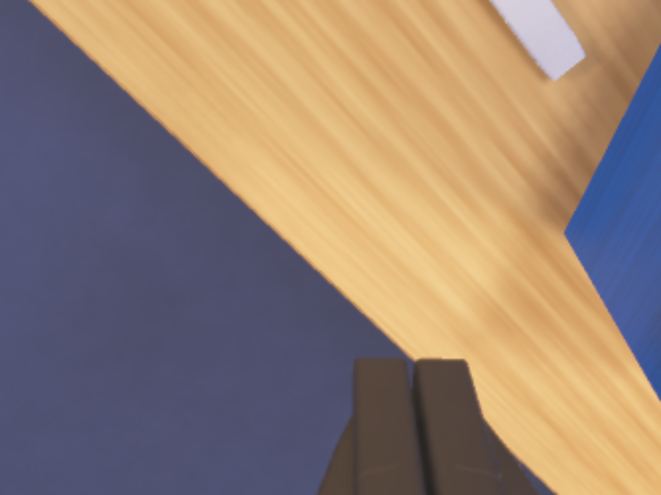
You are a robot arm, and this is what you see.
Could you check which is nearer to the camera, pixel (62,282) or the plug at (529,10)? the plug at (529,10)
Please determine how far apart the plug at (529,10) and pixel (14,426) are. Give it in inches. My estimate is 52.4 in.
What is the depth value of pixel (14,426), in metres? It's roughly 1.241 m from the lens.
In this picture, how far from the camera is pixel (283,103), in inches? 7.9 in.
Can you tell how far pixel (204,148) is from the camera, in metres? 0.210 m or so.
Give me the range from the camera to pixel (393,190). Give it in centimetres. 21.2 cm from the camera.
